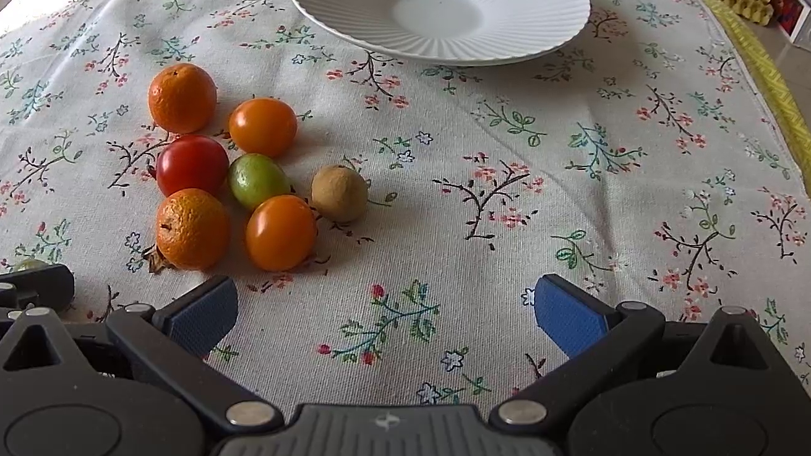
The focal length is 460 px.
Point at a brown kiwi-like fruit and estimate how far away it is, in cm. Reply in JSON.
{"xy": [338, 192], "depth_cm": 20.3}
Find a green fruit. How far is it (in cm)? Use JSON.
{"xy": [258, 180], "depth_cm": 21.0}
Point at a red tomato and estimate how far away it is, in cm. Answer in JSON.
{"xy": [192, 164], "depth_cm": 20.9}
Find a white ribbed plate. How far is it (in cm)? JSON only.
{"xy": [439, 5], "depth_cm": 33.6}
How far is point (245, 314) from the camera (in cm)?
19.1
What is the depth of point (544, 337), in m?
0.181
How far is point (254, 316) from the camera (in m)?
0.190
